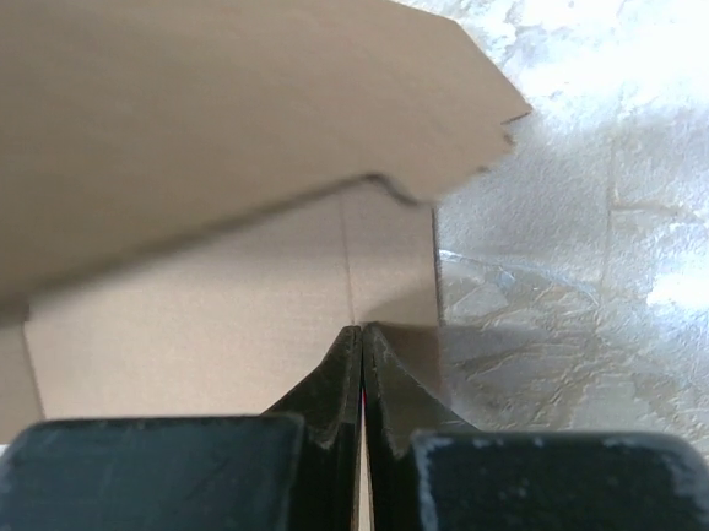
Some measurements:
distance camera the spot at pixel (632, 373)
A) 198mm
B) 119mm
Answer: B) 119mm
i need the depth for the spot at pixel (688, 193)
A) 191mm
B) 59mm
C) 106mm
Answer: C) 106mm
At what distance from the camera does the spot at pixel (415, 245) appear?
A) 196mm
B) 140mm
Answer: B) 140mm
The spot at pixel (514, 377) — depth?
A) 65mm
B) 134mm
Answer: B) 134mm
